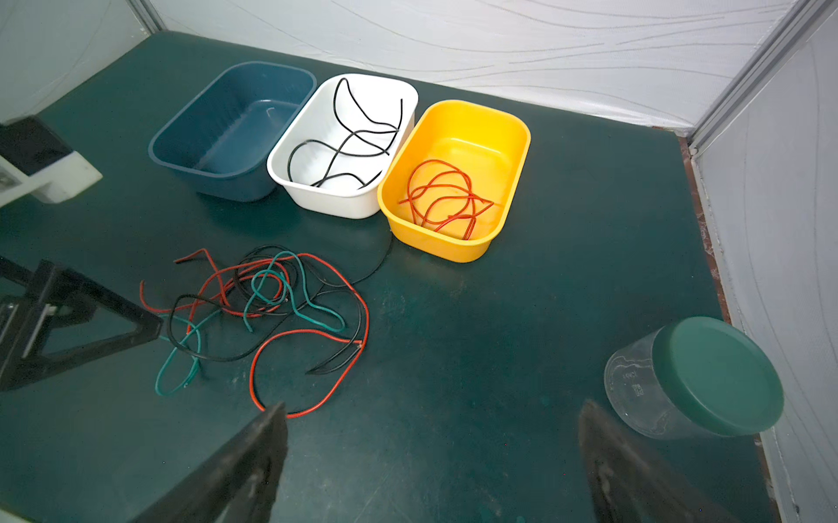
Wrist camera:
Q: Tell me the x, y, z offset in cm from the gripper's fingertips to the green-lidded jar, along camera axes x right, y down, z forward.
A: (19.5, 3.9, 12.6)
